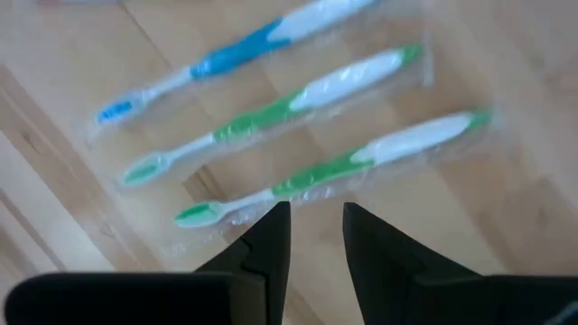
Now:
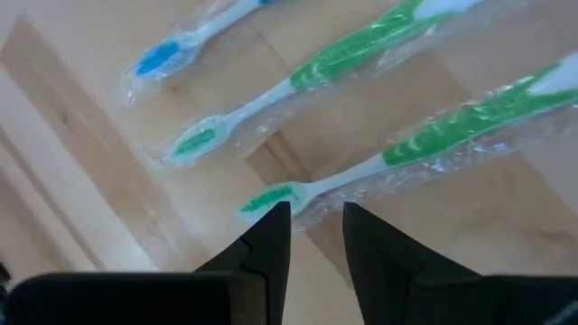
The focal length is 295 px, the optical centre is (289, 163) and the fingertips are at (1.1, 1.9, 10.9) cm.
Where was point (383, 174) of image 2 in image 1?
[272, 200]
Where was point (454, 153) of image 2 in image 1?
[314, 190]
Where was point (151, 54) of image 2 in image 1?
[112, 110]
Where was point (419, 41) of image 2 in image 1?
[297, 121]
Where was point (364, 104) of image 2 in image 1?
[262, 155]
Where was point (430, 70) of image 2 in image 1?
[303, 138]
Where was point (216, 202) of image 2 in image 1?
[156, 212]
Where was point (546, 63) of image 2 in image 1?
[362, 143]
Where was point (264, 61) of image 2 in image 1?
[197, 117]
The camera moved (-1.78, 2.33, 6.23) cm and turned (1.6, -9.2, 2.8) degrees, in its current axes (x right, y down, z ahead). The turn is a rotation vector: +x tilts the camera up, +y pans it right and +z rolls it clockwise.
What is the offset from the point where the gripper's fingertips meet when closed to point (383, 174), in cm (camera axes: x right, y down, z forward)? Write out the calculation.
In image 1: (272, 200)
Lens distortion: small
Corrected for the turn = (272, 200) rotated by (-1.6, 9.2, -2.8) degrees = (322, 208)
Disparity in x = 322 - 383 = -61 px
Pixels from centre = 322 - 289 = 33 px
Depth = (focal length * move right - pixels from centre * move ahead) / disparity = (295 * (-1.78) - 33 * 6.23) / (-61) = (-525.1 - 205.59) / (-61) = -730.69 / (-61) = 12.0 cm
Right of the camera = (x - centre x) * depth / focal length = (383 - 289) * 12.0 / 295 = 3.8 cm
Down from the camera = (y - centre y) * depth / focal length = (174 - 163) * 12.0 / 295 = 0.4 cm
Offset = (right, down, depth) - fingertips = (3.8, 0.4, 12.0) - (1.1, 1.9, 10.9) = (2.7, -1.5, 1.1) cm
Would closing now pinch that exact spot? no
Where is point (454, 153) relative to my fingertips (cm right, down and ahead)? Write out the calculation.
In image 1: (314, 190)
Lens distortion: small
Corrected for the turn = (314, 190) rotated by (-1.6, 9.2, -2.8) degrees = (364, 197)
Disparity in x = 364 - 454 = -90 px
Pixels from centre = 364 - 289 = 75 px
Depth = (focal length * move right - pixels from centre * move ahead) / disparity = (295 * (-1.78) - 75 * 6.23) / (-90) = (-525.1 - 467.25) / (-90) = -992.35 / (-90) = 11.0 cm
Right of the camera = (x - centre x) * depth / focal length = (454 - 289) * 11.0 / 295 = 6.2 cm
Down from the camera = (y - centre y) * depth / focal length = (153 - 163) * 11.0 / 295 = -0.4 cm
Offset = (right, down, depth) - fingertips = (6.2, -0.4, 11.0) - (1.1, 1.9, 10.9) = (5.1, -2.3, 0.1) cm
Would closing now pinch that exact spot? no
